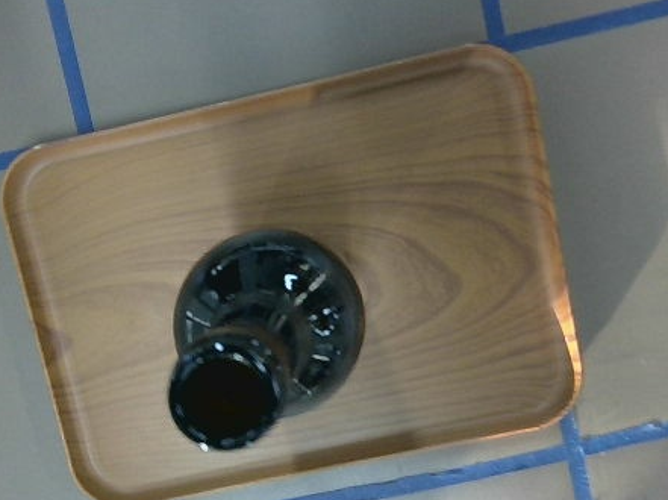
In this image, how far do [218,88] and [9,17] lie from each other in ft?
0.421

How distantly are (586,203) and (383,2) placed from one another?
164 millimetres

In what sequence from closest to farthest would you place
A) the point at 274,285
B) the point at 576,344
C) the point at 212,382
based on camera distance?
the point at 212,382 → the point at 274,285 → the point at 576,344

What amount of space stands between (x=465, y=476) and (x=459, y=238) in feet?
0.475

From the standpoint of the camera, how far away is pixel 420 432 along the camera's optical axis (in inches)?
16.33

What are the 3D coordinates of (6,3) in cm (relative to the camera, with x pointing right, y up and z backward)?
(-19.0, 14.3, -40.9)

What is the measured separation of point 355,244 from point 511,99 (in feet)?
0.394

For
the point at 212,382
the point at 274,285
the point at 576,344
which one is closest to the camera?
the point at 212,382

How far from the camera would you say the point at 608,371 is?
418 millimetres

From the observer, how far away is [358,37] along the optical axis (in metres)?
0.409

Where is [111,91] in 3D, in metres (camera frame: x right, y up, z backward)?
(-0.130, 0.092, -0.411)

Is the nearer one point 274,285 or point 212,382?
point 212,382

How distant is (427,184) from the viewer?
0.409 metres

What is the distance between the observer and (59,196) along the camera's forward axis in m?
0.412

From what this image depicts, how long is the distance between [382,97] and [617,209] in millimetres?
151

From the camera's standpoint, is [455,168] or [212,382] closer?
[212,382]

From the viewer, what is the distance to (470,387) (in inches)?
16.26

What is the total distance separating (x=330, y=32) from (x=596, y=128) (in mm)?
161

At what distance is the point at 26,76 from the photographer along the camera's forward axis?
411 millimetres

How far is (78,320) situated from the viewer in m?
0.416

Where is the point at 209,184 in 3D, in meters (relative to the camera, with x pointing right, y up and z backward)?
(-0.073, 0.038, -0.411)

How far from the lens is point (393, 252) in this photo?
0.411 metres
